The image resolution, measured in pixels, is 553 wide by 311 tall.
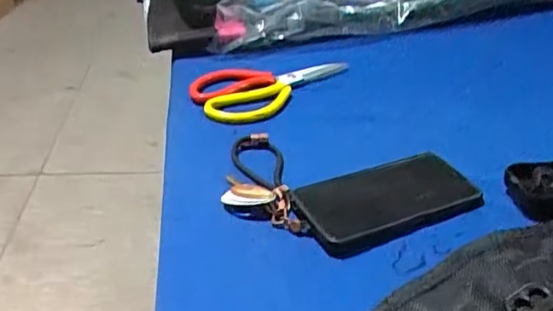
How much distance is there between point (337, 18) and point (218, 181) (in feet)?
1.229

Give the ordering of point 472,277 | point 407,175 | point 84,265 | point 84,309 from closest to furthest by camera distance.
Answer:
point 472,277 < point 407,175 < point 84,309 < point 84,265

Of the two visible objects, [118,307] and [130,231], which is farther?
[130,231]

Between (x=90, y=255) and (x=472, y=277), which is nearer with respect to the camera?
(x=472, y=277)

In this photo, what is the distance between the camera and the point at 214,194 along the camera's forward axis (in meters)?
0.517

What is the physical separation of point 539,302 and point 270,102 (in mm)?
357

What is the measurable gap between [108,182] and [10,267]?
16.74 inches

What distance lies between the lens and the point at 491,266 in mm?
468

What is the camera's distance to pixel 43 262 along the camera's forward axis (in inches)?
59.31

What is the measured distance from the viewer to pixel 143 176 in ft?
6.100

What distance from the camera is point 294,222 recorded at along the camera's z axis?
48.6 centimetres

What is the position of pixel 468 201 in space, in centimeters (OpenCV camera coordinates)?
(17.1, 4.1, 51.3)

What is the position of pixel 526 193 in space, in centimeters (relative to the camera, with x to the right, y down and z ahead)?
(22.9, 3.5, 52.5)

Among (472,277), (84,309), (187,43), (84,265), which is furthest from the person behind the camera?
(84,265)

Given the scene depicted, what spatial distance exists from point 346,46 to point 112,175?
1.247 metres

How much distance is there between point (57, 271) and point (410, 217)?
3.990 feet

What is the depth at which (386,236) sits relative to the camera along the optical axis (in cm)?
47.8

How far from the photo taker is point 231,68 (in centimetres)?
74.8

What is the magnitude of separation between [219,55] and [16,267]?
0.996 metres

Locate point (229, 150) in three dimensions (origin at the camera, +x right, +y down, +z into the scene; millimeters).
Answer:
(-47, -5, 579)

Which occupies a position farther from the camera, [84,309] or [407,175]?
[84,309]

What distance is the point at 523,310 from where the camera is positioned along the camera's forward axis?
0.417 meters

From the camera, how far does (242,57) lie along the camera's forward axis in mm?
773
